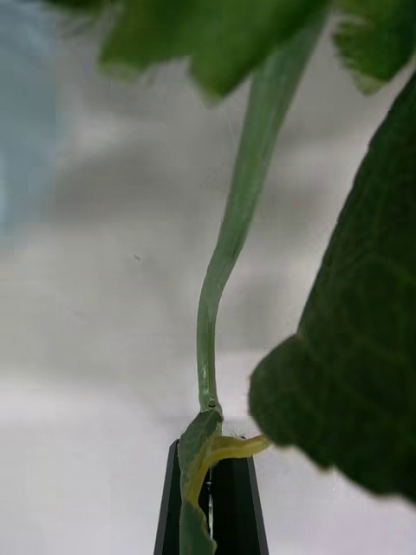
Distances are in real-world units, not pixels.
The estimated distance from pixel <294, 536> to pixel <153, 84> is 162 millimetres.
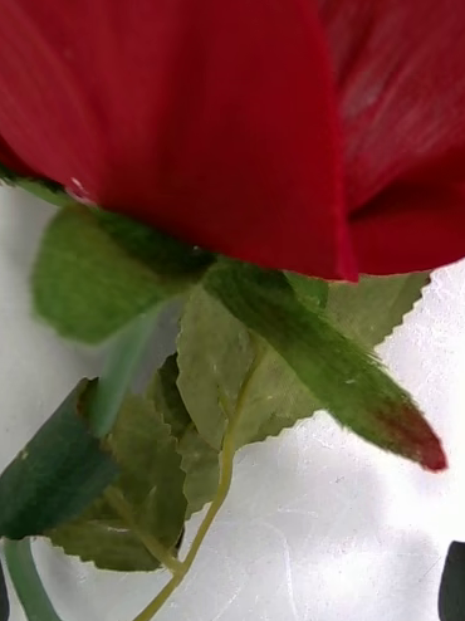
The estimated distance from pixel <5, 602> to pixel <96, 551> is 28 millimetres.
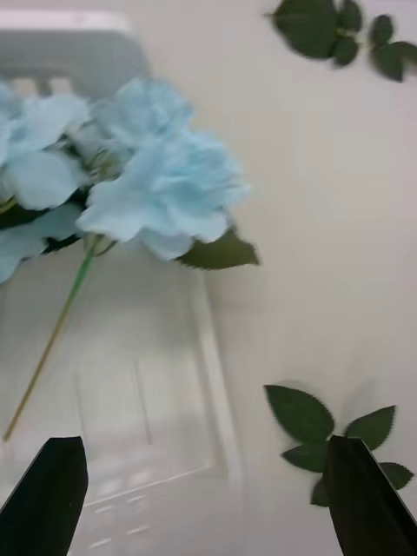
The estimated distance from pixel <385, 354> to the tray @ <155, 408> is 247 millimetres.
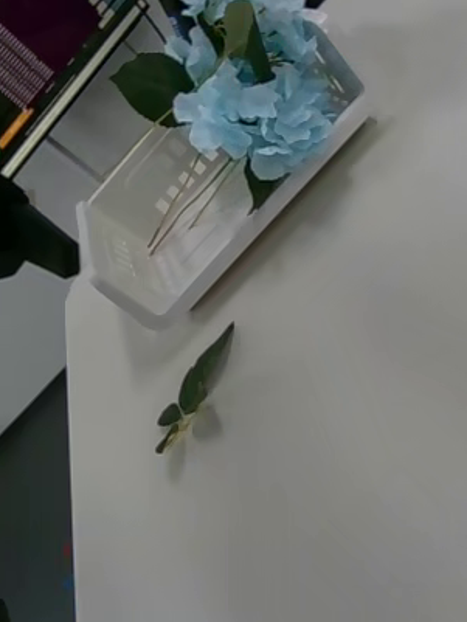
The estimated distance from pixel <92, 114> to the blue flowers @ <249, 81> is 1878 millimetres.
